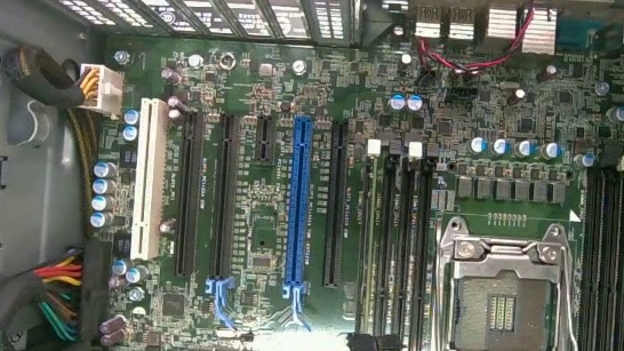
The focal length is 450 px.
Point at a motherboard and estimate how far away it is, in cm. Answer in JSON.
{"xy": [306, 198], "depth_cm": 24.7}
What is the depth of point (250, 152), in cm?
25.1
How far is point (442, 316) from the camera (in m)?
0.247
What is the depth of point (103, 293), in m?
0.240
